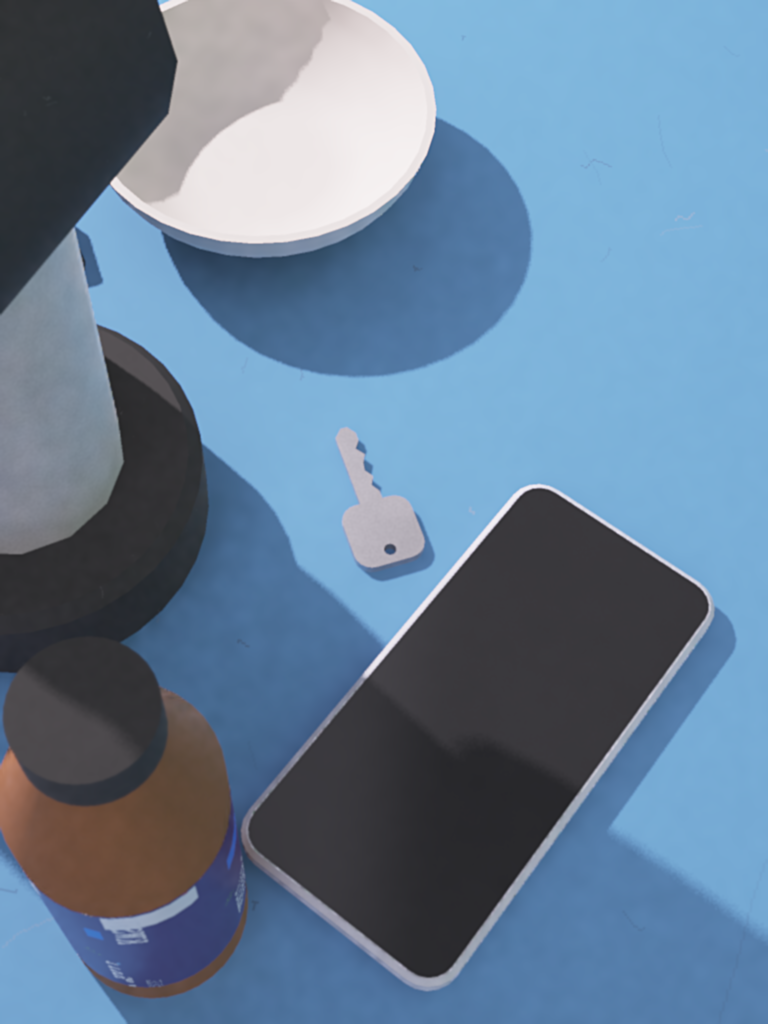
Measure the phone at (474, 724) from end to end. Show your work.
Physical size ≈ 15.1 cm
Edge pixels: (331, 923), (616, 529)
Apparent size = √((616 − 331)² + (923 − 529)²) = 486 px
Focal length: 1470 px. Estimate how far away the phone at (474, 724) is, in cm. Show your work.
Distance from the camera = focal length × physical size ÷ apparent size = 1470 × 15.1 ÷ 486 = 45.7 cm
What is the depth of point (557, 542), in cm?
46.0
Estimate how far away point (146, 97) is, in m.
0.322
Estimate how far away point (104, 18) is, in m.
0.304
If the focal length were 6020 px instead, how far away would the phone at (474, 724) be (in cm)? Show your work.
Distance from the camera = focal length × physical size ÷ apparent size = 6020 × 15.1 ÷ 486 = 187.0 cm
